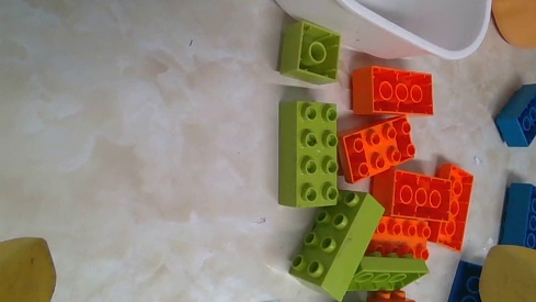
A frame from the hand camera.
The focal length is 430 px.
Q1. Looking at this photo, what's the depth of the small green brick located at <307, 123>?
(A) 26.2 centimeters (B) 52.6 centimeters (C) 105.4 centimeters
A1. A

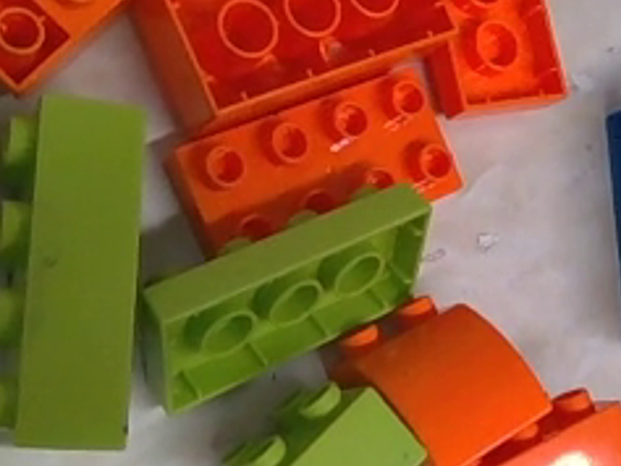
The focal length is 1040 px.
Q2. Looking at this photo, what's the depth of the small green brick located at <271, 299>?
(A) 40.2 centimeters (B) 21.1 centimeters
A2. B

